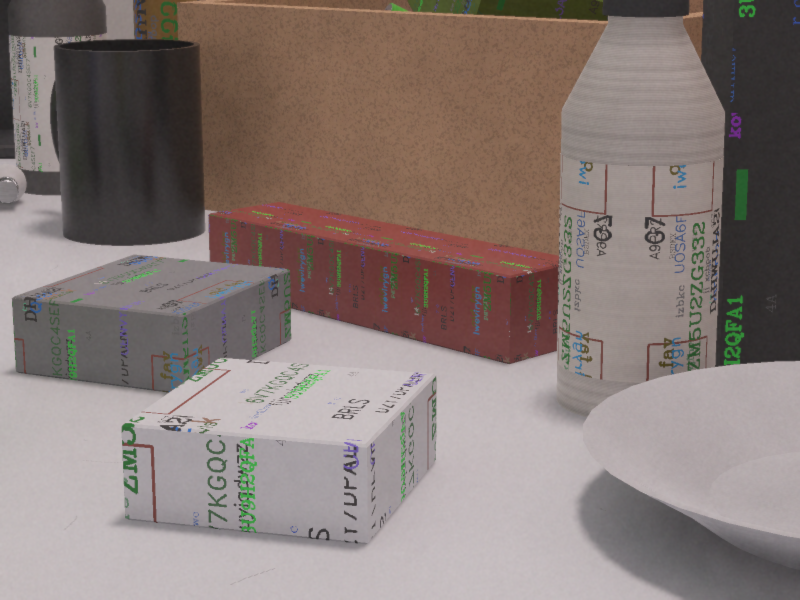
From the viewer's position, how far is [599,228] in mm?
597

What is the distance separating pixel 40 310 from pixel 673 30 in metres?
0.26

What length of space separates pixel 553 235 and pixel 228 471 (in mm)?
400

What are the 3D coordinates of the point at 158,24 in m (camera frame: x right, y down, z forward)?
(-0.146, -0.167, 1.045)

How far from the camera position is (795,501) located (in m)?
0.52

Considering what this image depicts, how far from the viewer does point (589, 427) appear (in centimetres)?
52.6

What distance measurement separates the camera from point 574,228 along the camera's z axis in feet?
1.99

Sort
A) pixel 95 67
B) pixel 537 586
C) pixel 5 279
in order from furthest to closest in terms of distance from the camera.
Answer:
pixel 95 67
pixel 5 279
pixel 537 586

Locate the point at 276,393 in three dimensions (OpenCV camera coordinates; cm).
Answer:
(-3.9, 2.9, 53.9)

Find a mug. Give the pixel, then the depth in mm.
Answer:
(129, 140), 901 mm

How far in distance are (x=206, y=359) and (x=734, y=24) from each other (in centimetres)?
23.4

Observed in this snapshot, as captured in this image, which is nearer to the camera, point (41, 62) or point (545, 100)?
point (545, 100)

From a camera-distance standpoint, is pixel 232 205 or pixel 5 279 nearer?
pixel 5 279

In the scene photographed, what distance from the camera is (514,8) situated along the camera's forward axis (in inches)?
37.03

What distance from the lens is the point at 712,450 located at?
1.819 feet

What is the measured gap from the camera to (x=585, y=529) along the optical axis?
0.51 meters

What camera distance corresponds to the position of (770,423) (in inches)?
22.62

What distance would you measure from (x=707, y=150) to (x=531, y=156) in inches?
11.11
